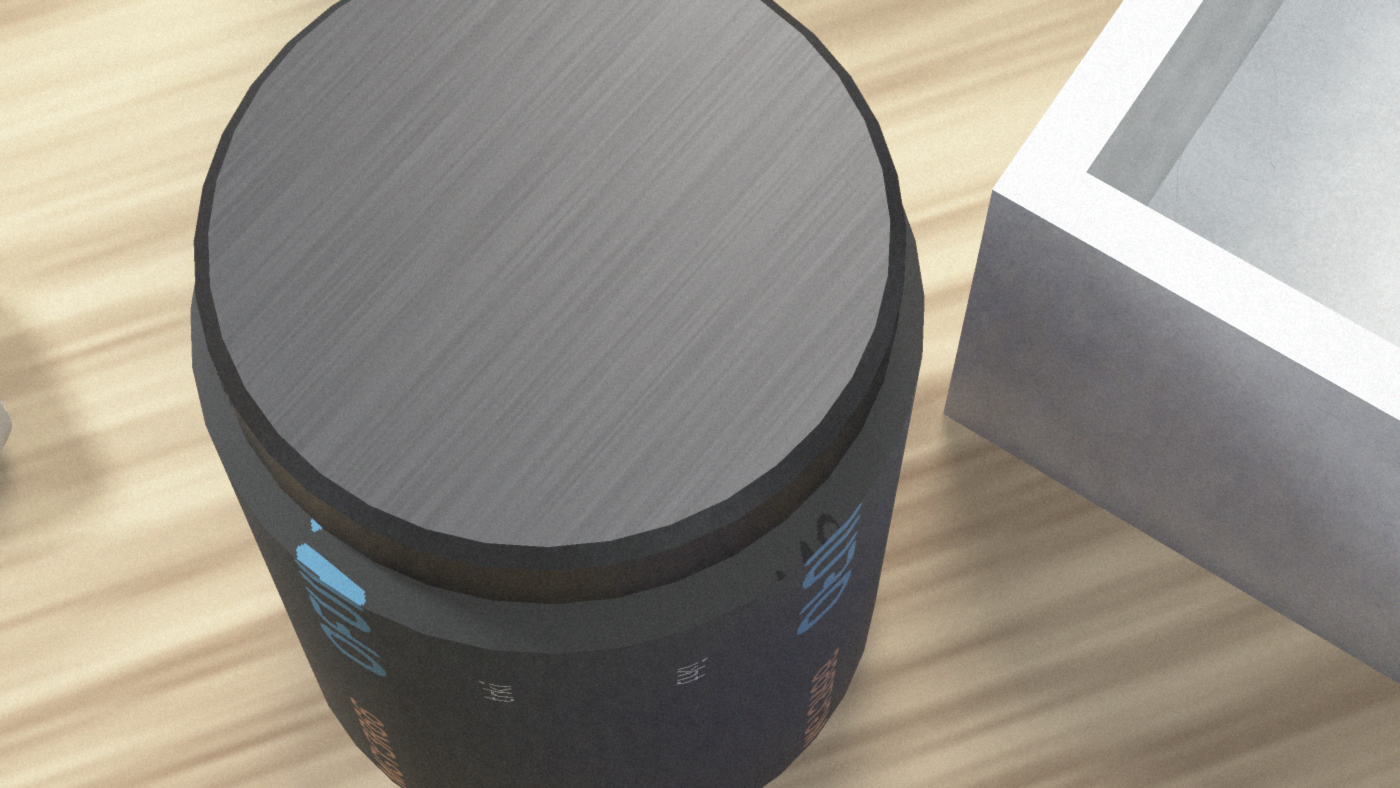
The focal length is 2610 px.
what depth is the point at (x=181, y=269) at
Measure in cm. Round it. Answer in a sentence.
It's about 43 centimetres away.
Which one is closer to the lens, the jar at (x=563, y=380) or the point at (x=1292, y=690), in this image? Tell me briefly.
Looks like the jar at (x=563, y=380).
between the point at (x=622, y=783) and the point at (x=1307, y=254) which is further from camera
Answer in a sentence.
I'd go with the point at (x=1307, y=254).
